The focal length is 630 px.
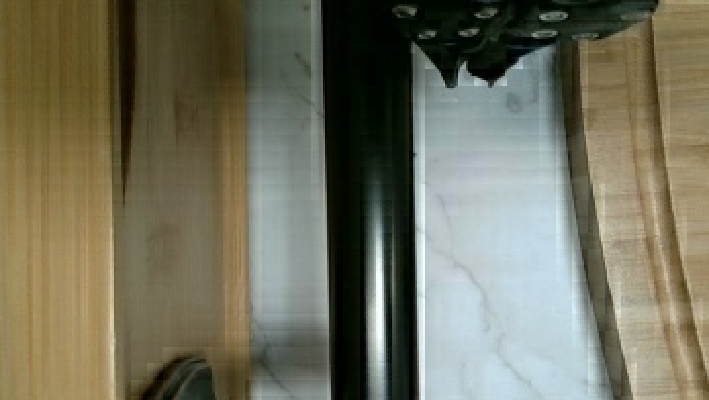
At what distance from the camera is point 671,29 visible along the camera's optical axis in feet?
0.691

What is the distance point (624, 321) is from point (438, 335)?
6.2cm

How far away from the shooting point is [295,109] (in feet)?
0.708

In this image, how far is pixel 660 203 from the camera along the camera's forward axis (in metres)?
0.214

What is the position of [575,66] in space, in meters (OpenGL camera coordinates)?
(0.074, 0.045, -0.214)

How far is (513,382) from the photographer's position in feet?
0.706

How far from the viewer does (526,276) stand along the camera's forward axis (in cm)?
21.5

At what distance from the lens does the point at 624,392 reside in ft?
0.703

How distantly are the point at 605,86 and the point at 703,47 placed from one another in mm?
33

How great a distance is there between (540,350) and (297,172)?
0.335 ft

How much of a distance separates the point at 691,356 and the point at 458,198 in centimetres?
9.3

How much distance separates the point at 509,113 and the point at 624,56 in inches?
1.66

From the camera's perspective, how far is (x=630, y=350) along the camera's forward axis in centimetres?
21.4

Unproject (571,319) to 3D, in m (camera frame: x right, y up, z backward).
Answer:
(0.073, -0.040, -0.215)

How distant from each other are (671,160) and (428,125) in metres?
0.080

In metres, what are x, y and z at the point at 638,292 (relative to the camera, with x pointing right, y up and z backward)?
(0.095, -0.031, -0.214)

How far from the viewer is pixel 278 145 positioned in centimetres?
21.6

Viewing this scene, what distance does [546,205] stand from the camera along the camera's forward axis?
0.214 m
